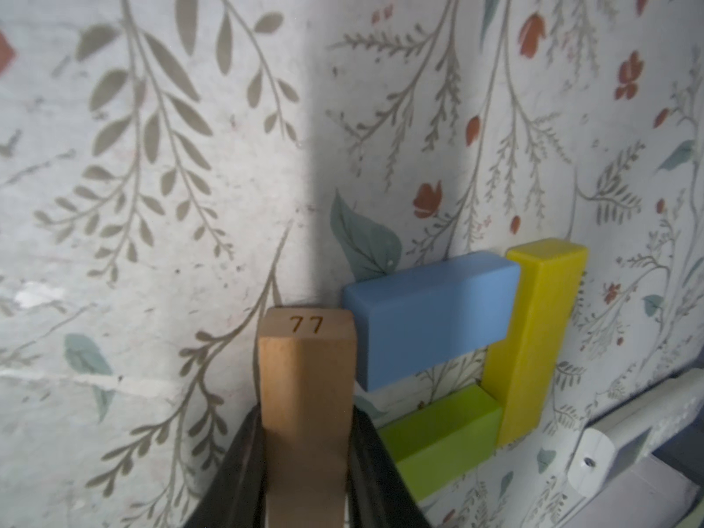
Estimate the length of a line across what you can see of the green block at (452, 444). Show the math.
Physical size ≈ 3.4 cm
Opposite edges: (431, 404), (467, 471)
Size in the image = √((467 - 431)² + (471 - 404)²) = 76 px
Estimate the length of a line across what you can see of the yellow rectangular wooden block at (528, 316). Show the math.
Physical size ≈ 7.2 cm
Opposite edges: (503, 409), (551, 238)
Size in the image = √((551 - 503)² + (409 - 238)²) = 178 px
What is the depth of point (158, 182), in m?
0.065
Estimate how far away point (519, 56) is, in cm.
9.2
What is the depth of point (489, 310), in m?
0.102
